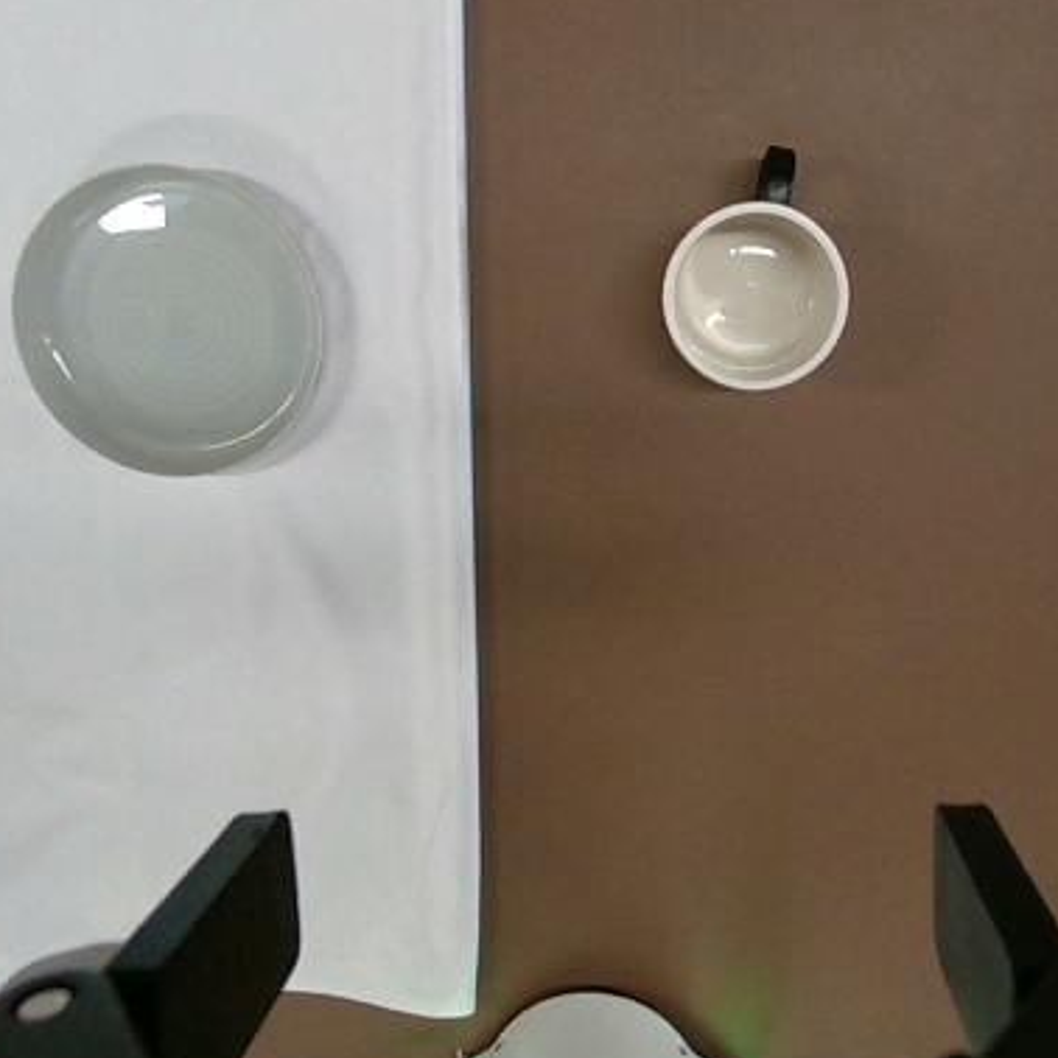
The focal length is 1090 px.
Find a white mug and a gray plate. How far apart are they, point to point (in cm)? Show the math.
White mug: pixel (757, 295), depth: about 63.3 cm
Gray plate: pixel (169, 317), depth: about 64.4 cm
Offset in the image plane: about 35.0 cm
Depth offset = 64.4 - 63.3 = 1.1 cm
Total distance = sqrt(offset in the image plane^2 + depth offset^2) = sqrt(35.0^2 + 1.1^2) = 35.0 cm
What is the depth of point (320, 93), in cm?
62.3
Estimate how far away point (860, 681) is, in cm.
68.0
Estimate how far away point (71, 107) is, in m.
0.629
